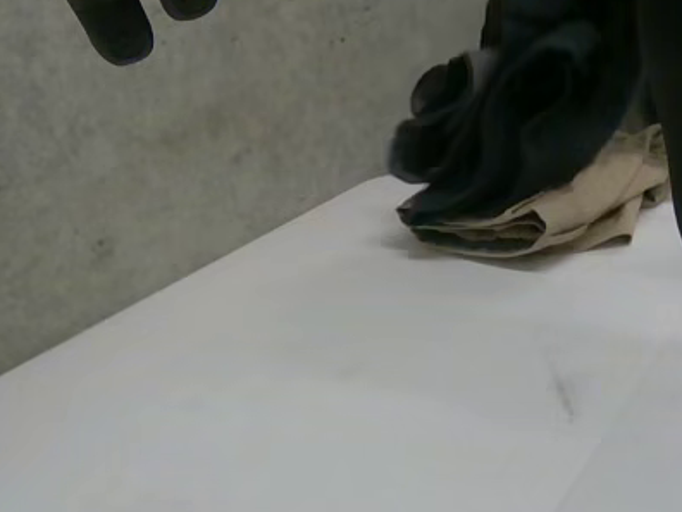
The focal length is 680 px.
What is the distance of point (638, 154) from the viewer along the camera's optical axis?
2.086 feet

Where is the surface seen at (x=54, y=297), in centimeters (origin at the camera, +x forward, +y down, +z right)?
(70.3, 4.0, -28.8)

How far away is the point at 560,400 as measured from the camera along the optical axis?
41.6cm

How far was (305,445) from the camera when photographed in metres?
0.440

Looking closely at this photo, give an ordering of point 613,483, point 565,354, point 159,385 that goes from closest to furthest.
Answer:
point 613,483
point 565,354
point 159,385

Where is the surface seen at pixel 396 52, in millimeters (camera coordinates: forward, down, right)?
(1038, -320, 88)

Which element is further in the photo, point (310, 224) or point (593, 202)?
point (310, 224)

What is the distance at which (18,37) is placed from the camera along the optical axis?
2.125 ft

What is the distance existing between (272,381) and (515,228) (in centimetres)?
25.8

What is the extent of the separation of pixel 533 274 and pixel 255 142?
0.426m

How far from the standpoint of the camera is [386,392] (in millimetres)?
471

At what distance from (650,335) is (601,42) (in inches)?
9.81

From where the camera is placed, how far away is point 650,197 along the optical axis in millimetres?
649

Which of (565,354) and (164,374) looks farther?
(164,374)

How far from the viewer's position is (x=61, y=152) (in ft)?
2.263

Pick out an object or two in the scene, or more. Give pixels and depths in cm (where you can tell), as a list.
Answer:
- dark cloth (519, 118)
- tan cloth (570, 221): 57.2 cm

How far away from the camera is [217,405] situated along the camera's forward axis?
1.683 ft

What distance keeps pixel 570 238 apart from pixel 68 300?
501 mm
